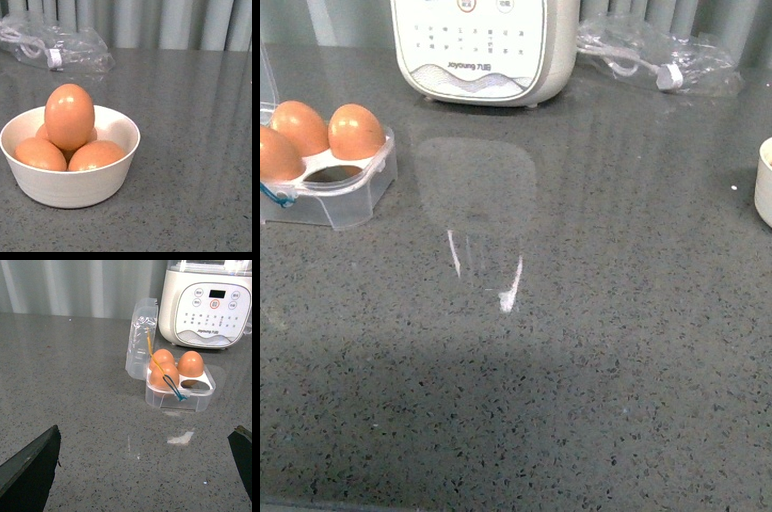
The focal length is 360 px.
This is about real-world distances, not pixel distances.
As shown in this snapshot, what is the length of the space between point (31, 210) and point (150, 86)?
31.7cm

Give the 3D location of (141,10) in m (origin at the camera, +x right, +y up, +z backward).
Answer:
(0.028, 0.229, -0.720)

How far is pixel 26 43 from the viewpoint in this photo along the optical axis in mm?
639

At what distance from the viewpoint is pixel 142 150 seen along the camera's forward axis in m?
0.380

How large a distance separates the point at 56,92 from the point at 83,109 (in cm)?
3.0

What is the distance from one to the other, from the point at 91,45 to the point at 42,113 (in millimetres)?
288

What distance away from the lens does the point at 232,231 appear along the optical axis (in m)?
0.279

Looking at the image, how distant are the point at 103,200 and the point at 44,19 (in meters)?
0.482

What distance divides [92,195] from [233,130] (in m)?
0.221

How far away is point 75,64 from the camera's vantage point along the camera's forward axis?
0.586 m

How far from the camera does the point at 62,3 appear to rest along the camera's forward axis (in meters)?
0.690

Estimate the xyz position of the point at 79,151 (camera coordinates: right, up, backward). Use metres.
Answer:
(-0.038, -0.021, -0.290)

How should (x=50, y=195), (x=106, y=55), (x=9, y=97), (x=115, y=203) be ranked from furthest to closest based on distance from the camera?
(x=106, y=55), (x=9, y=97), (x=115, y=203), (x=50, y=195)

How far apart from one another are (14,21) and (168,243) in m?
0.553

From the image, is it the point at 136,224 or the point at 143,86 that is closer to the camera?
the point at 136,224

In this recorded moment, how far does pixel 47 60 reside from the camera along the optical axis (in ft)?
1.956

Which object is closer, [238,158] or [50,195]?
[50,195]

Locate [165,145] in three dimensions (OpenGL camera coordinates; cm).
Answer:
(4.2, -2.2, -39.0)

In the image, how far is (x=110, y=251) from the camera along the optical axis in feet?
0.825

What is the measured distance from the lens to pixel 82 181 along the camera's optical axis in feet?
0.866

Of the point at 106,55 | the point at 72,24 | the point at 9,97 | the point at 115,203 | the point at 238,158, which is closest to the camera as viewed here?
the point at 115,203

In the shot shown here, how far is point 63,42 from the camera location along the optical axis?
60.4cm

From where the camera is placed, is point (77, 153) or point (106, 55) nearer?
point (77, 153)
